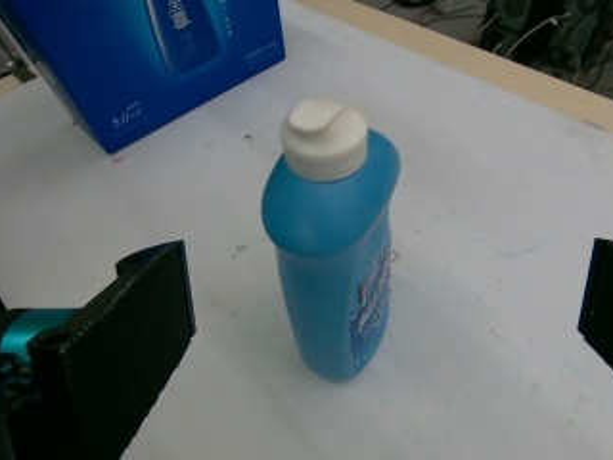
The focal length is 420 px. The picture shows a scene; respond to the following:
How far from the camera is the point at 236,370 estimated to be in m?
0.30

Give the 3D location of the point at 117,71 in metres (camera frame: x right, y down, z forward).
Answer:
(-0.179, -0.151, 0.411)

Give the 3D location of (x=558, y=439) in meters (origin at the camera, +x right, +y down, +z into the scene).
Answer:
(0.156, 0.130, 0.244)

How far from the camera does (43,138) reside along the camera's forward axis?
48.9 cm

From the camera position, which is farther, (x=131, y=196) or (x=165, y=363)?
(x=131, y=196)

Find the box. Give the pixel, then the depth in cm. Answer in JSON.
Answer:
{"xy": [150, 58], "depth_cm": 42.4}

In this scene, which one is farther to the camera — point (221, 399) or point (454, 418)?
point (221, 399)

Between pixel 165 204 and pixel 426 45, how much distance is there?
1.345 ft

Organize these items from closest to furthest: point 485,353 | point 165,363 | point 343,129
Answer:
point 165,363, point 343,129, point 485,353

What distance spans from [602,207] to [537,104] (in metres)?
0.15

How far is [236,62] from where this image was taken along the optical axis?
1.619 ft

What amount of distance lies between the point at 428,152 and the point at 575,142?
5.83 inches

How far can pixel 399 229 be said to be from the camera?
1.170 feet

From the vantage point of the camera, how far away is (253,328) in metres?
0.32

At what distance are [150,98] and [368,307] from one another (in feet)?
1.14

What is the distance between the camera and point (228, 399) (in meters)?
0.29

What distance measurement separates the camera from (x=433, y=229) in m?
0.35

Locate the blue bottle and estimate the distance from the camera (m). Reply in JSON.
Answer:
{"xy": [334, 250], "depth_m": 0.169}

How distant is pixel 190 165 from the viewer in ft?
1.42
